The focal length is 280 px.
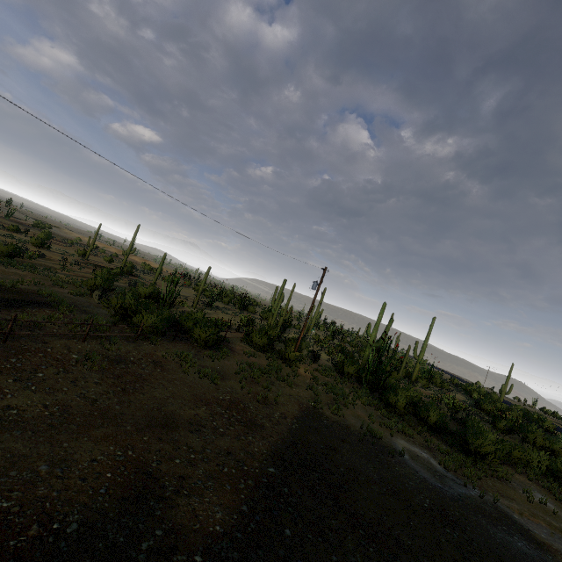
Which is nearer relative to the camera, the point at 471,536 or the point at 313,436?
the point at 471,536

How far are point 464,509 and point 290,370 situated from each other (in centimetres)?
1198

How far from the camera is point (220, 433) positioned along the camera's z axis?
850 cm

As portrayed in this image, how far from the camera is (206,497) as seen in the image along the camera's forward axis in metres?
5.68

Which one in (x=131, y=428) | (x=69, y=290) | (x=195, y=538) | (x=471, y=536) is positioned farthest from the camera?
(x=69, y=290)

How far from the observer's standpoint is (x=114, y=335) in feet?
42.8

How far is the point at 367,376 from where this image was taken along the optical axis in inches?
922

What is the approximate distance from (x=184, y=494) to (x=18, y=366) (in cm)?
622

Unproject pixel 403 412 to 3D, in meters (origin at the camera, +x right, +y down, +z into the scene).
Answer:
(8.15, 8.73, 18.69)

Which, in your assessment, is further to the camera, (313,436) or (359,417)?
(359,417)

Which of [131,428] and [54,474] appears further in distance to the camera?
[131,428]

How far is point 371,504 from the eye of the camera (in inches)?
304

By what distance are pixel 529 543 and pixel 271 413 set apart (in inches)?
364

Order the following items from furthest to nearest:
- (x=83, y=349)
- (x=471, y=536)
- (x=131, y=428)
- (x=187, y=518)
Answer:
(x=83, y=349), (x=471, y=536), (x=131, y=428), (x=187, y=518)

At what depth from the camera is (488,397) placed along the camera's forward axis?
50.3 meters

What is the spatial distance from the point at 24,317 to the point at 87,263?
39.8m

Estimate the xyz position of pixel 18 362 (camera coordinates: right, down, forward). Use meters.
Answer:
(-7.57, 2.34, 8.09)

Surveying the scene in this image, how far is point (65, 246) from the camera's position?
213ft

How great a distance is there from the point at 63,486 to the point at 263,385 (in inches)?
390

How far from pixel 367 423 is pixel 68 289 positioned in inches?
910

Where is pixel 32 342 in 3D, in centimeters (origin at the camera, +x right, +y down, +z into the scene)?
(-849, 211, 958)

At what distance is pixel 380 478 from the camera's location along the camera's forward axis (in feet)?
31.0

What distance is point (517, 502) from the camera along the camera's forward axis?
40.0 feet
